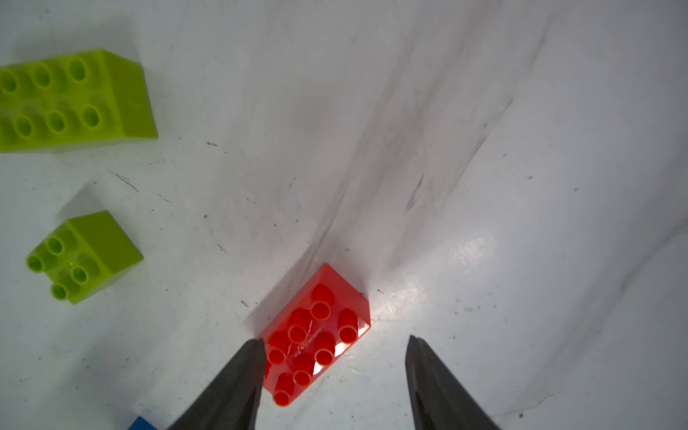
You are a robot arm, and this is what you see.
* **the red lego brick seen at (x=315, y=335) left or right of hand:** Left.
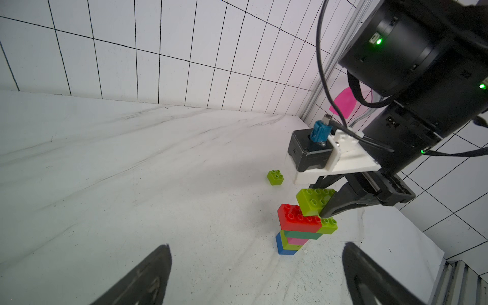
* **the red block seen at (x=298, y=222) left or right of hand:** Right.
